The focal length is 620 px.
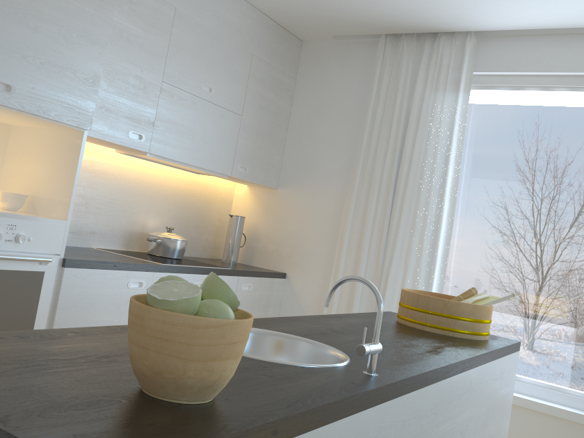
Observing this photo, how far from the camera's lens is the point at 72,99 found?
2691mm

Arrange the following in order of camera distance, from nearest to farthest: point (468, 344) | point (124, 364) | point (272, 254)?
point (124, 364) → point (468, 344) → point (272, 254)

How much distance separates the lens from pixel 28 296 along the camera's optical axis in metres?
2.67

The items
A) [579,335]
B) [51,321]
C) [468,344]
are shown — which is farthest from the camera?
[579,335]

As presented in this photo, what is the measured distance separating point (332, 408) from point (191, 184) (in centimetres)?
338

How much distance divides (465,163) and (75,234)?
2484 millimetres

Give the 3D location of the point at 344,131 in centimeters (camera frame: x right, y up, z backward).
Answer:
(38, 63, -440)

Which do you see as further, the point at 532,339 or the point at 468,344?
the point at 532,339

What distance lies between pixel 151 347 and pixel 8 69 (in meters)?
1.92

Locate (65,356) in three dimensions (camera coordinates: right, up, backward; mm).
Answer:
(-410, -247, -1108)

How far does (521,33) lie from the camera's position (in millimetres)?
3852

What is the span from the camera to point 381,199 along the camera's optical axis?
4131 millimetres

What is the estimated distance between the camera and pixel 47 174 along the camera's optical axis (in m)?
2.89

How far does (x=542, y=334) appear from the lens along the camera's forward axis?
12.2 feet

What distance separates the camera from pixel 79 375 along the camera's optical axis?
101cm

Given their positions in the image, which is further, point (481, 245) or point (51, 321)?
point (481, 245)

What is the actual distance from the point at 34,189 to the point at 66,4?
0.90m

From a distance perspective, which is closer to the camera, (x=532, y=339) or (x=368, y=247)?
(x=532, y=339)

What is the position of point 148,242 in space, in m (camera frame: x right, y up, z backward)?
(-0.92, -0.15, -3.93)

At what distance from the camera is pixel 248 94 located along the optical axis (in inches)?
164

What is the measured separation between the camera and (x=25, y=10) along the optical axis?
95.7 inches

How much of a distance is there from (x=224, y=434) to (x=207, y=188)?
3752 mm

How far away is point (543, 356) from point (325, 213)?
64.8 inches
